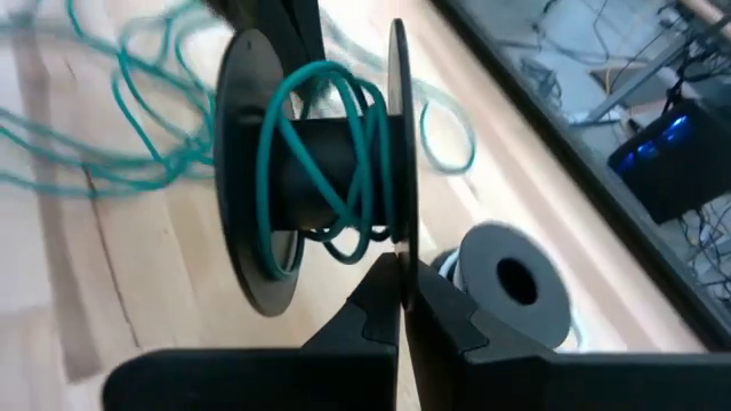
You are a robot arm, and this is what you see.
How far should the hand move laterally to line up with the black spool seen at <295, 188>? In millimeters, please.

left by 29 millimetres

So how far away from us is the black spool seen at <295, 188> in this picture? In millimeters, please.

93 millimetres

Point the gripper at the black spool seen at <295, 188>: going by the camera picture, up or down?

up

